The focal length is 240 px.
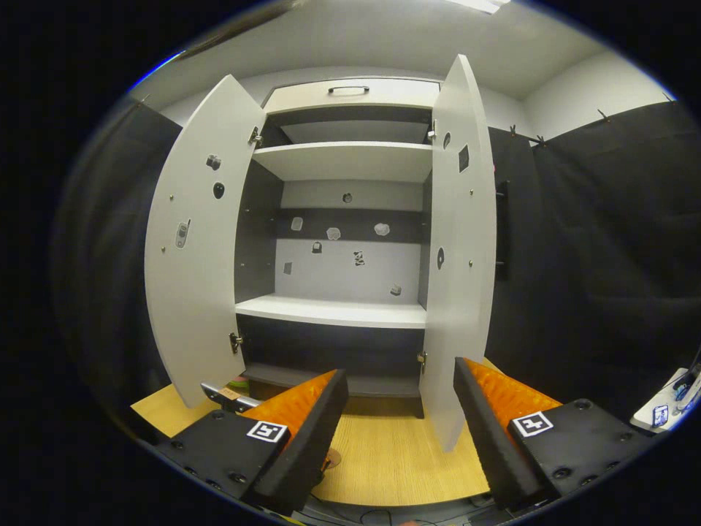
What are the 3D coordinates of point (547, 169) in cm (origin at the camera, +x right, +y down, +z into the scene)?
(100.5, -59.3, 81.2)

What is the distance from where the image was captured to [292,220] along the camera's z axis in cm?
83.4

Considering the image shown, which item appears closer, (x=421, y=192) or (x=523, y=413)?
(x=523, y=413)

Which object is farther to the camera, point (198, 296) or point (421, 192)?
point (421, 192)

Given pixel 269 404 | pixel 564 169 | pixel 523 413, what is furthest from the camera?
pixel 564 169

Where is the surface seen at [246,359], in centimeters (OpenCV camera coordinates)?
(-32.0, 31.2, 58.7)

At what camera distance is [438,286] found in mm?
421

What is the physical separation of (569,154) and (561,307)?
89.6cm

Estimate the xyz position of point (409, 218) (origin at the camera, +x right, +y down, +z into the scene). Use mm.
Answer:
(203, -181, 787)

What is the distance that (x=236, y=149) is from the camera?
1.479ft

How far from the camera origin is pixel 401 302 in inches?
30.94

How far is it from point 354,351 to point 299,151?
28.93 inches

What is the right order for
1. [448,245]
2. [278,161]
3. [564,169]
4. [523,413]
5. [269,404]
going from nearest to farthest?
[523,413], [269,404], [448,245], [278,161], [564,169]

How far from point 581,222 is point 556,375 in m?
0.870

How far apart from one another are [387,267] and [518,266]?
64.2cm

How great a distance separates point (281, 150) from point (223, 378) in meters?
0.654

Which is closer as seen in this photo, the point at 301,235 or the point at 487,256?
the point at 487,256

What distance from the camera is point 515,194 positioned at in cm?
86.7

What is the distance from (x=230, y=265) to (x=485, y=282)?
54.0 centimetres

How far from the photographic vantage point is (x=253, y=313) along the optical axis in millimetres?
547

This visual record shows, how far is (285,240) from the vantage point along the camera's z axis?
2.750ft

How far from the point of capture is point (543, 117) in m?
1.083

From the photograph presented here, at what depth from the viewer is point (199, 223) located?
1.274 feet
